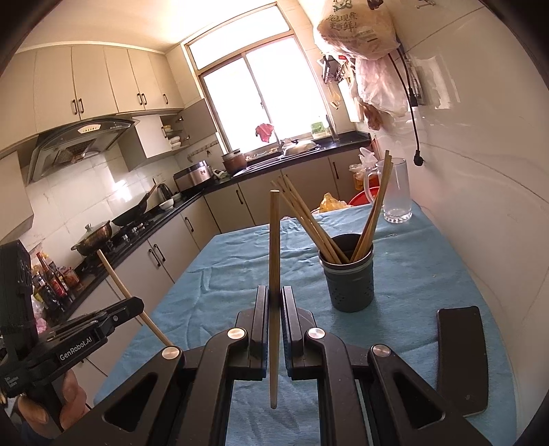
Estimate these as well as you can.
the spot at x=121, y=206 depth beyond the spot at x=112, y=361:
79 centimetres.
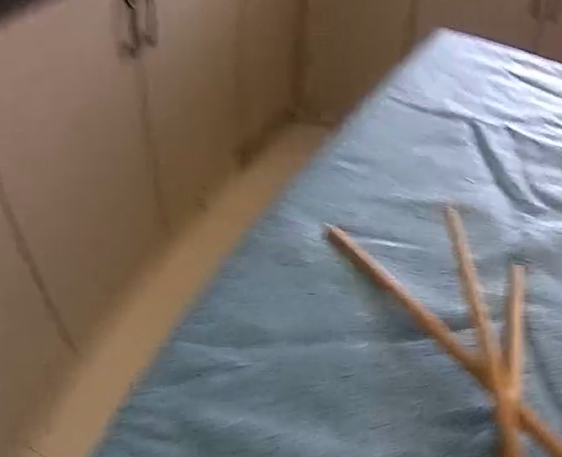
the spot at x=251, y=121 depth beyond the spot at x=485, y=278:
132 centimetres.
